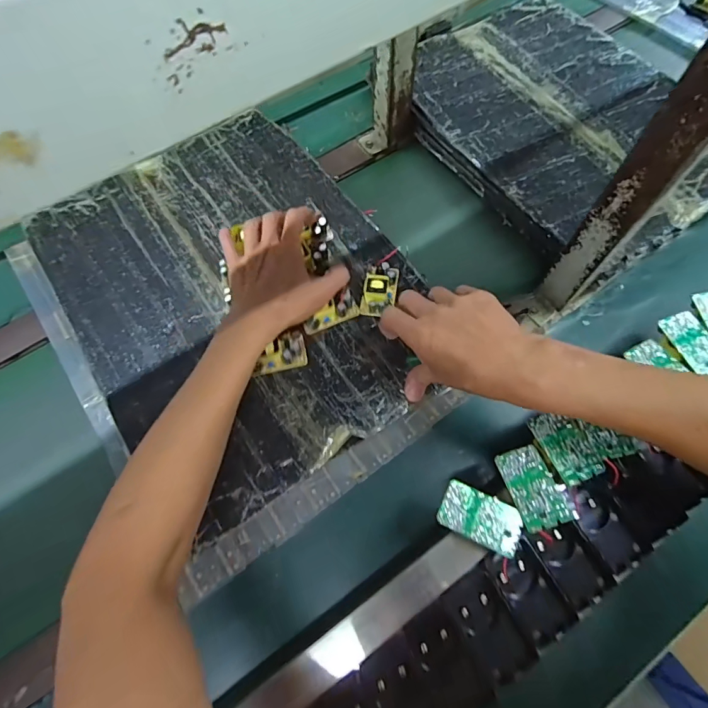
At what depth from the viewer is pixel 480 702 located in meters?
0.319

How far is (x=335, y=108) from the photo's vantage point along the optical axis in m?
0.676

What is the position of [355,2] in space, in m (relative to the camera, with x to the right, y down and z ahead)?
(0.000, -0.100, 0.121)

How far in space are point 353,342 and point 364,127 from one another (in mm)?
395

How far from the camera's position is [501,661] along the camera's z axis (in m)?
0.330

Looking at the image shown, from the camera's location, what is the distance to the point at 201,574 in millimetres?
410

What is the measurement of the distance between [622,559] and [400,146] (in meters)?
0.580

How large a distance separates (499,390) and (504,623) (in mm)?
189

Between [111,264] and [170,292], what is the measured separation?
8.6cm

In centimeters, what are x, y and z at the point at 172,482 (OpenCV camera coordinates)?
(-13.8, 9.8, 32.3)

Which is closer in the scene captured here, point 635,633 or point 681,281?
point 635,633

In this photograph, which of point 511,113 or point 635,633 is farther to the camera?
point 511,113

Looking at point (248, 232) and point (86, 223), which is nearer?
point (248, 232)

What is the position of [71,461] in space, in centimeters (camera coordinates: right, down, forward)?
(-40.5, 15.4, 60.6)

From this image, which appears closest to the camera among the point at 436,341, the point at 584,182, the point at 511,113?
the point at 436,341

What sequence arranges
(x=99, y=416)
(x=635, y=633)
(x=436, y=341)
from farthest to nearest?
(x=99, y=416), (x=635, y=633), (x=436, y=341)

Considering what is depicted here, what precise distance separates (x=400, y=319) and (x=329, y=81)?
1.751ft

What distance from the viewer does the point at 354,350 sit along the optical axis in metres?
0.464

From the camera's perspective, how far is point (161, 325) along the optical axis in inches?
18.93

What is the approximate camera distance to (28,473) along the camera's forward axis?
54.7cm

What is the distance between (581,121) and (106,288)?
66.1cm

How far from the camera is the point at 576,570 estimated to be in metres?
0.357

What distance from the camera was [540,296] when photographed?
1.717 ft
